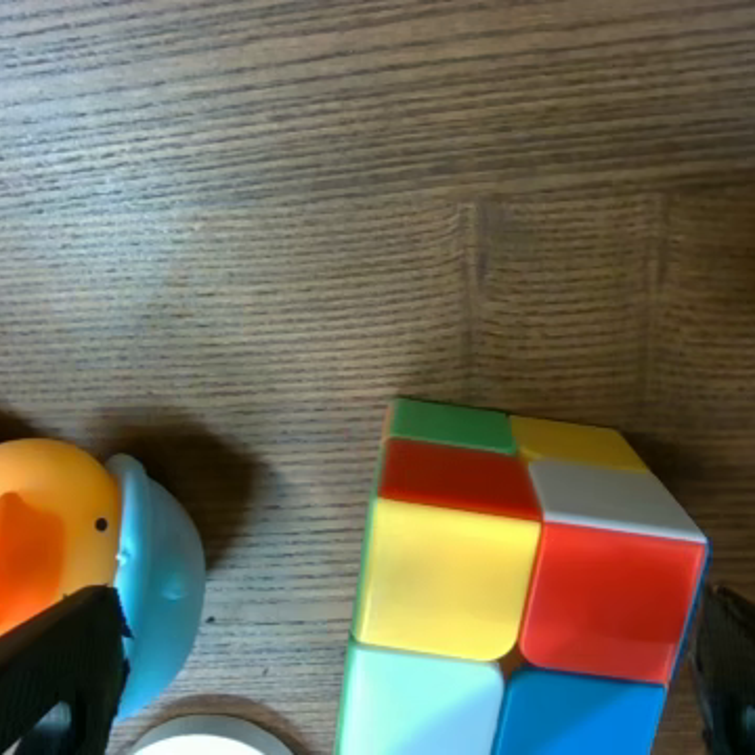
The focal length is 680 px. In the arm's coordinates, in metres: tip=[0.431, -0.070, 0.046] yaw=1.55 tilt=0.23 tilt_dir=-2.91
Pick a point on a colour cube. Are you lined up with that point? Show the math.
Colour cube: at (540, 548)
Where the gripper would land: (407, 591)
Gap right in the picture ≈ 0.019 m
Gap up in the picture ≈ 0.008 m
Picture right, in the arm's axes = (cos(yaw), sin(yaw)) = (cos(1.55), sin(1.55)) = (0.021, 1.000)
Picture up, in the arm's axes = (-sin(yaw), cos(yaw)) = (-1.000, 0.021)
Move = gap right × picture right + gap up × picture up = 0.019 × (0.021, 1.000) + 0.008 × (-1.000, 0.021) = (-0.008, 0.019) m
New position = tip + move = (0.431, -0.070) + (-0.008, 0.019) = (0.423, -0.051) m
Distance to move = √((-0.008)² + 0.019²) = 0.021 m
Lined up (within 0.02 m)? 0.021 ≥ 0.02, so no
